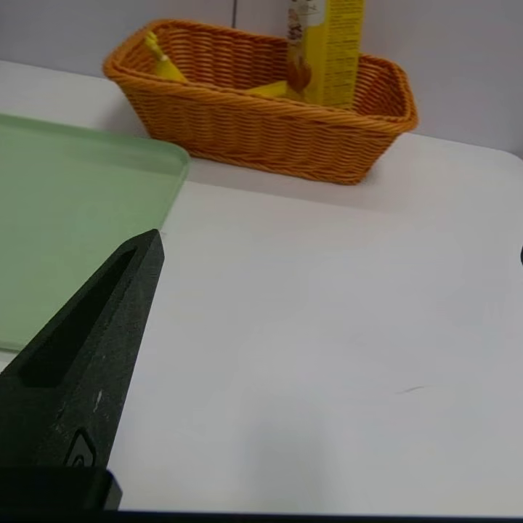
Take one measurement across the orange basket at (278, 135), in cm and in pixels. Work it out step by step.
Real span ≈ 26.7 cm
Edges: (104, 71), (407, 130)
Span in pixels = √((407 − 104)² + (130 − 71)²) = 309 px
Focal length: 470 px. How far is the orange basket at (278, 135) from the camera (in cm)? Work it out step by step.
Depth = focal length × real span ÷ span in pixels = 470 × 26.7 ÷ 309 = 40.6 cm
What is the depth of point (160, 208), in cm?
40.9
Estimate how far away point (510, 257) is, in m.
0.444
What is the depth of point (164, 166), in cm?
45.9
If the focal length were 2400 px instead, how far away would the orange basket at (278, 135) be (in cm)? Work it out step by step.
Depth = focal length × real span ÷ span in pixels = 2400 × 26.7 ÷ 309 = 207.4 cm
